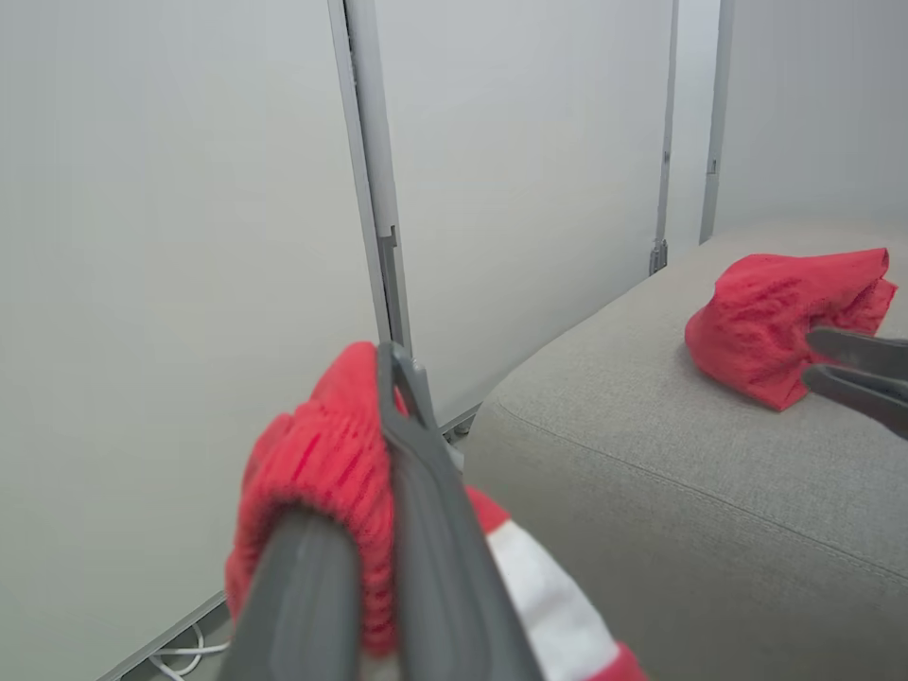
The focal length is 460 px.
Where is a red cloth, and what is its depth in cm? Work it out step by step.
Pixel: (784, 294)
Edges: (714, 377), (855, 251)
Apparent size = √((855 - 714)² + (377 - 251)²) = 189 px
Physical size ≈ 15.9 cm
Distance from the camera = focal length · physical size / apparent size = 460 · 15.9 / 189 = 38.7 cm
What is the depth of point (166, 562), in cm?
59.7
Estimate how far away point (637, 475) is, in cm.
41.1
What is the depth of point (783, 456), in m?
0.364
